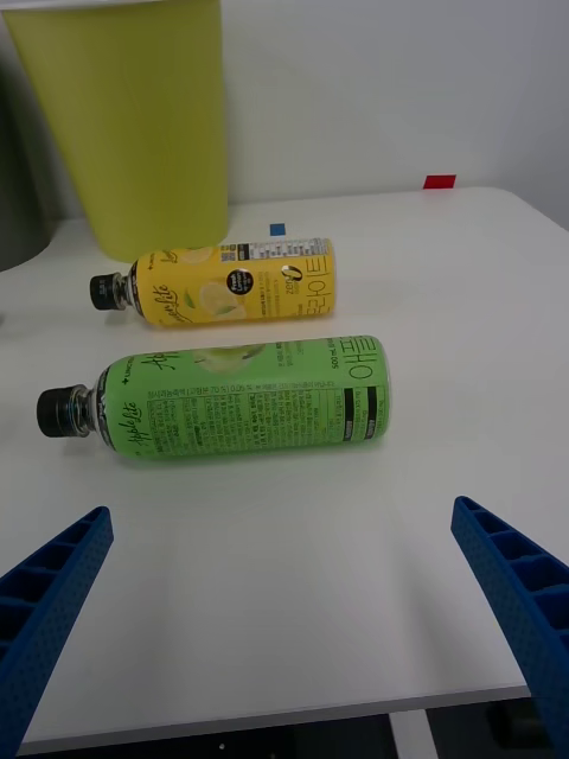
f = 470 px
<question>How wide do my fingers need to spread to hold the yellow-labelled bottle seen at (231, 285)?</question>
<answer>~6.0 cm</answer>
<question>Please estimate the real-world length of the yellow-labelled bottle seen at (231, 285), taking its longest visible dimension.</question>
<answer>~20.2 cm</answer>
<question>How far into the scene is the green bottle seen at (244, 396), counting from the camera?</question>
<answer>~25.4 cm</answer>
